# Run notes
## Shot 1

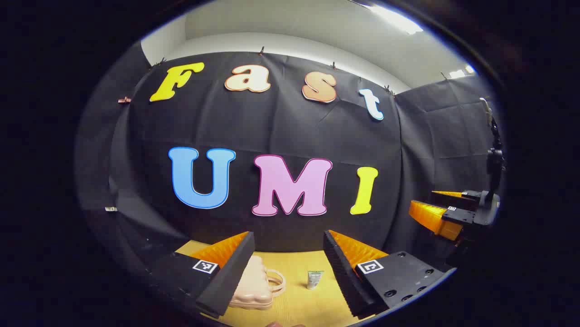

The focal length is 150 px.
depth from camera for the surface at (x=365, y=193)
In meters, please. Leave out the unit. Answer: 0.736
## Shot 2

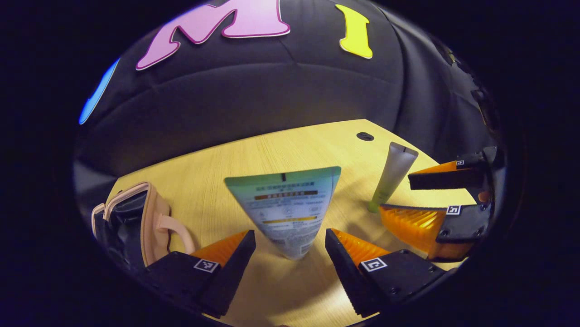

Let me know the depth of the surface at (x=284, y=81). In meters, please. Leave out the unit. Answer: 0.312
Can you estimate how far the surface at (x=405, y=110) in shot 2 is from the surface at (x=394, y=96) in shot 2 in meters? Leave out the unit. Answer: 0.122
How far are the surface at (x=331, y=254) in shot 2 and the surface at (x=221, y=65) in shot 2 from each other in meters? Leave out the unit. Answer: 0.422
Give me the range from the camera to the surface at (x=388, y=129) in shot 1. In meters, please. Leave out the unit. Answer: 0.787
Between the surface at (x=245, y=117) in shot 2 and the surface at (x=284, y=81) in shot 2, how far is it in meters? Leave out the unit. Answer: 0.151
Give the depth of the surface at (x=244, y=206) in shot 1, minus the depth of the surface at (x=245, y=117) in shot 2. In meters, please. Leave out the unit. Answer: 0.257
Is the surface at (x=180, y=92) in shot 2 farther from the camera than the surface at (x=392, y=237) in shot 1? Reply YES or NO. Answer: NO.
